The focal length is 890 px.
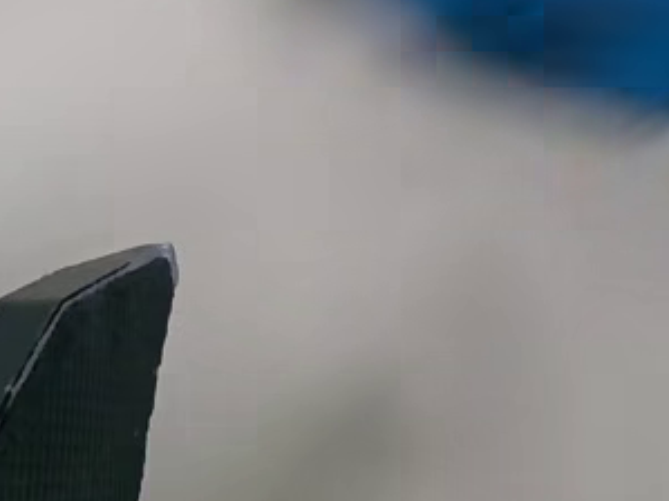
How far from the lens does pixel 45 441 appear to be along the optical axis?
71 mm

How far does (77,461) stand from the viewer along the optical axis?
7.6 cm

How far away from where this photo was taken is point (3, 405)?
0.07m

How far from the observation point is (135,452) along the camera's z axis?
91mm

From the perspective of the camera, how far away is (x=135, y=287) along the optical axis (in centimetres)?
9.2

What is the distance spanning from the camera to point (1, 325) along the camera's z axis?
7.4cm

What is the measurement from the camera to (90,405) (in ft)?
0.26

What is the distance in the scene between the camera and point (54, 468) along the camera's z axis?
72 mm

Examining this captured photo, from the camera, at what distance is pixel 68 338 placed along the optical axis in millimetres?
76
